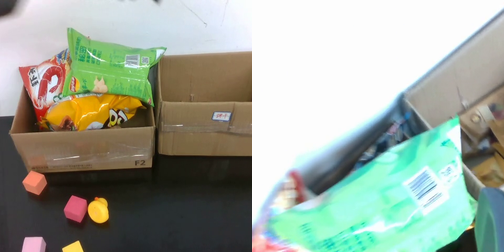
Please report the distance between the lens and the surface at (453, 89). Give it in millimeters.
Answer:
about 562 mm
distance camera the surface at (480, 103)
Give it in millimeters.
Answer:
about 623 mm
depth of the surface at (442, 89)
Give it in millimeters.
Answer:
about 542 mm
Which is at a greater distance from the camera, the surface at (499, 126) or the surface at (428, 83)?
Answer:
the surface at (499, 126)
